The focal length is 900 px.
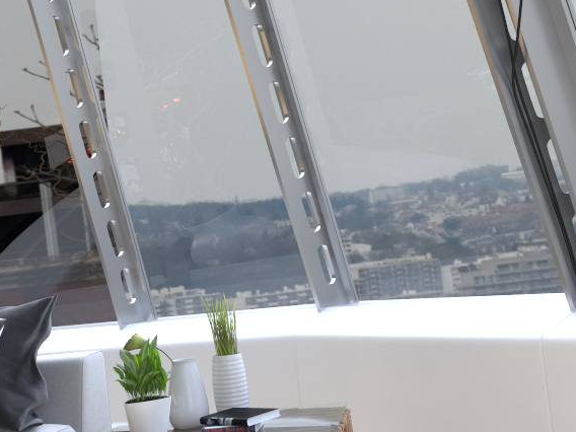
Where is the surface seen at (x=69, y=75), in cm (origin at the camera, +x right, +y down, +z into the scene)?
(-126, -81, 513)

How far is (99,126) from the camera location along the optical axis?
5128 mm

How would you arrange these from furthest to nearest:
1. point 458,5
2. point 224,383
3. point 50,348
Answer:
point 50,348, point 458,5, point 224,383

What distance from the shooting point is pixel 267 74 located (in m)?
4.54

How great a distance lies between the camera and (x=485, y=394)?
344 cm

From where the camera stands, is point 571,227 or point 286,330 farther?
point 286,330

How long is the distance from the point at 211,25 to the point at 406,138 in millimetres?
1289

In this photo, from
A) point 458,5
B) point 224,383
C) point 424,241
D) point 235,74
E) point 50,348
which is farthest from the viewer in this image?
point 50,348

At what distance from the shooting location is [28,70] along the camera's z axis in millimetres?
5213

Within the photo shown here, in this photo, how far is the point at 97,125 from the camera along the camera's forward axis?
5132 millimetres

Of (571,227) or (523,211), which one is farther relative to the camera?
(523,211)

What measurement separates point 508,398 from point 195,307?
7.79ft

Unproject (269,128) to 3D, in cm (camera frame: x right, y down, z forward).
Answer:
(-9, -44, 450)

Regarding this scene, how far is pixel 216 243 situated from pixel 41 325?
1479 mm

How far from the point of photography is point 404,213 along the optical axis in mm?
4339

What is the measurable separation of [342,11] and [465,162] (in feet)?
3.02

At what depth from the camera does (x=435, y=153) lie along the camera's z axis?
404 centimetres

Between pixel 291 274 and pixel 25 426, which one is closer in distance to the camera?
pixel 25 426

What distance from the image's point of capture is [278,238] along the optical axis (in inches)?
196

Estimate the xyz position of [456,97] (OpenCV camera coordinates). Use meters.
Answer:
(0.71, -0.50, 3.83)

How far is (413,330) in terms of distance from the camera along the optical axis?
3821mm

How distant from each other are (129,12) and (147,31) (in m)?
0.15

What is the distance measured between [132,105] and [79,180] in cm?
51
